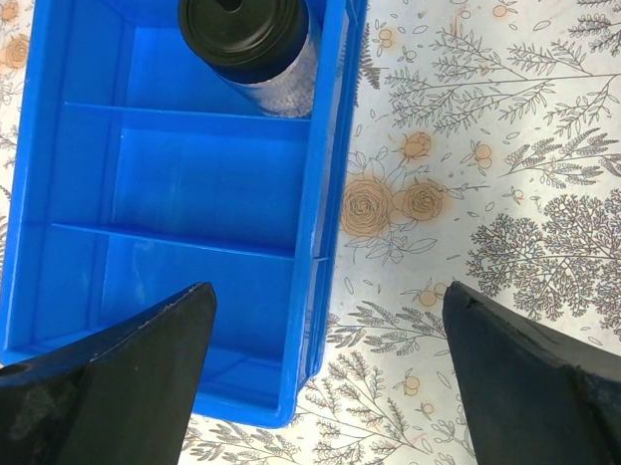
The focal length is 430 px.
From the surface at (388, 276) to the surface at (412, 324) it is 1.5 inches.
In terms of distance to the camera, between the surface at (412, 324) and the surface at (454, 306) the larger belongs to the surface at (412, 324).
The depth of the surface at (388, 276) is 11.9 inches.
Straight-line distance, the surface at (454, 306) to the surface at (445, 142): 7.5 inches.
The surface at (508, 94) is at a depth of 11.2 inches.
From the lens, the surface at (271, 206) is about 12.6 inches away.
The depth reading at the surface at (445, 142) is 11.6 inches.
